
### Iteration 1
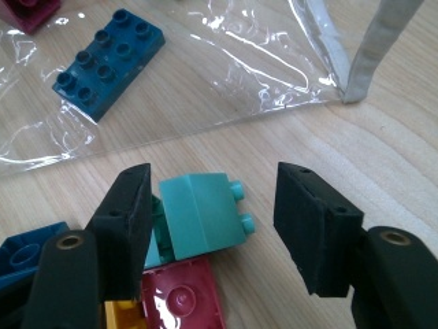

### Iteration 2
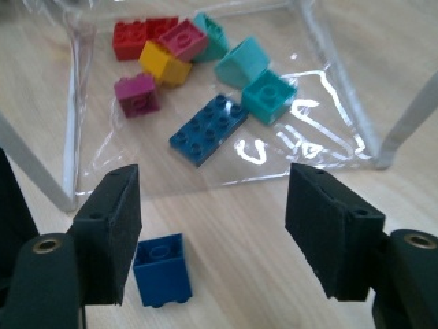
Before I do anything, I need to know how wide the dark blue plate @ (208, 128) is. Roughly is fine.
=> approximately 0.03 m
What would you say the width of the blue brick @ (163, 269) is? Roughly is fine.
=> approximately 0.03 m
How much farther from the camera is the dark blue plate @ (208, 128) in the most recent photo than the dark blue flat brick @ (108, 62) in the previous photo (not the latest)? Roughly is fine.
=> 0.07 m
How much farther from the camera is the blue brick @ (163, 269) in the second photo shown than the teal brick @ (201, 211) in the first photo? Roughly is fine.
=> 0.06 m
